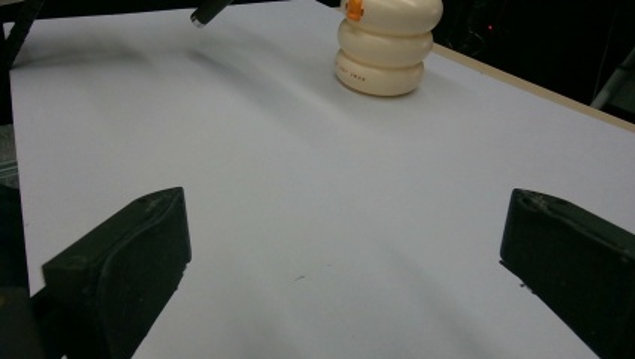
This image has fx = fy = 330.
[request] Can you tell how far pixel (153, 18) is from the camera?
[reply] About 52.2 centimeters.
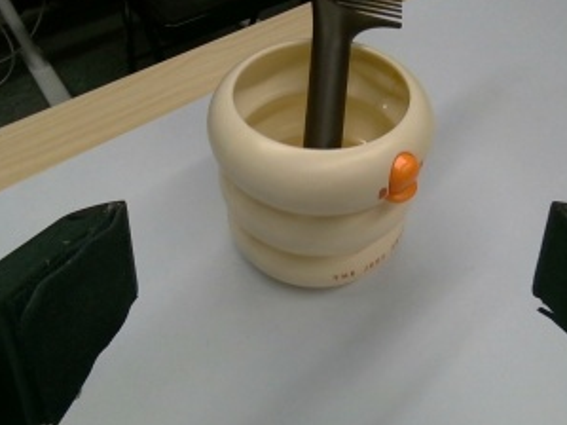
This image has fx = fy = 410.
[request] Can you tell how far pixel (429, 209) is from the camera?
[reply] About 25.7 centimeters.
